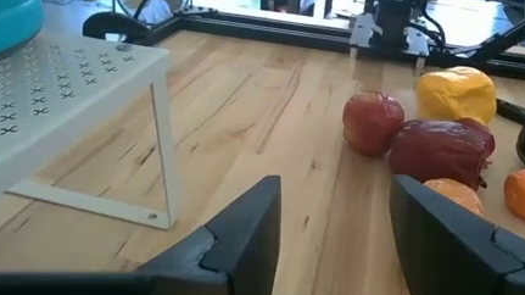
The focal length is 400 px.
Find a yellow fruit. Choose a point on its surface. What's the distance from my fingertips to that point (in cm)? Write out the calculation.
Where the fingertips would meet: pixel (342, 193), depth ≈ 11.0 cm
Yellow fruit: pixel (456, 90), depth ≈ 41.7 cm
Ahead = object depth − fingertip depth = 41.7 − 11.0 = 30.7 cm
Right of the fingertips ≈ 14.9 cm
Down from the fingertips ≈ -5.5 cm
Total distance = √(ahead² + right² + down²) = √(30.7² + 14.9² + (-5.5)²) = 34.6 cm
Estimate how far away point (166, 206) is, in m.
0.29
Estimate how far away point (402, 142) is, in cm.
35.1
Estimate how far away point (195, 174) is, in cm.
35.2
